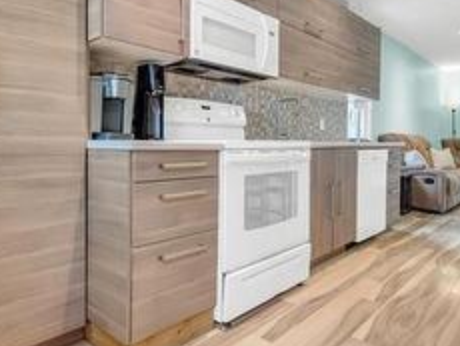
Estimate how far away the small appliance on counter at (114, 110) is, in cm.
174.8
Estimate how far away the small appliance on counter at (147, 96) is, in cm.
185.8
